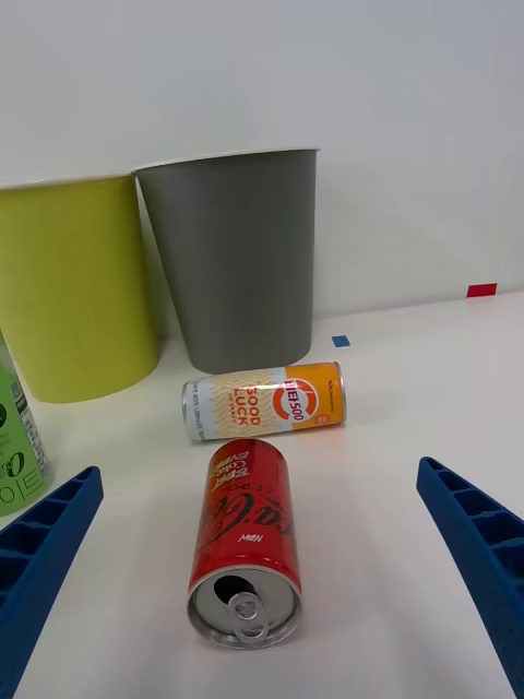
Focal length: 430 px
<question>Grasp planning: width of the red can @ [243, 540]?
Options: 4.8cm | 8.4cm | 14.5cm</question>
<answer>4.8cm</answer>
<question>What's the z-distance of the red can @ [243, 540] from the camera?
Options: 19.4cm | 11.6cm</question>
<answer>19.4cm</answer>
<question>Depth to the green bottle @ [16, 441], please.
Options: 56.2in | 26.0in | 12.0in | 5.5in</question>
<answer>12.0in</answer>
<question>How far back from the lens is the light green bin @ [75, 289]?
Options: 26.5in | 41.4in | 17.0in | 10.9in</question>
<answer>17.0in</answer>
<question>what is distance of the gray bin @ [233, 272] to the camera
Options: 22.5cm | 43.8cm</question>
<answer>43.8cm</answer>
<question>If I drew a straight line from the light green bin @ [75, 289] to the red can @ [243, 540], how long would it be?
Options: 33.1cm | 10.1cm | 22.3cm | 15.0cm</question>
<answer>33.1cm</answer>
